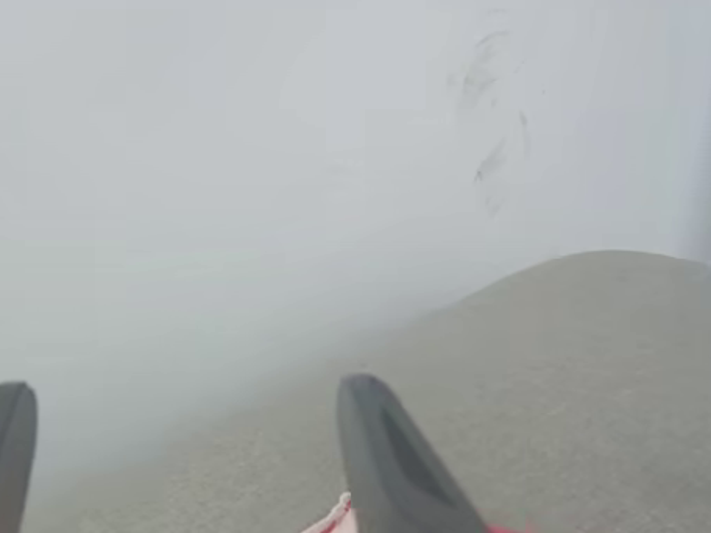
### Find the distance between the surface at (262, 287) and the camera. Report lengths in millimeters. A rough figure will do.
659 mm

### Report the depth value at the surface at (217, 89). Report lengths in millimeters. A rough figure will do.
580 mm

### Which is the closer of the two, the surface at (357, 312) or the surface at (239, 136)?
the surface at (239, 136)

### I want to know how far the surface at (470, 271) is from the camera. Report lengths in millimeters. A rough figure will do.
843 mm

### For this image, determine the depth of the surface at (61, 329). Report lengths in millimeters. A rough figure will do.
536 mm

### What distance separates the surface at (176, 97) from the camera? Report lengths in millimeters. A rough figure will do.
558 mm

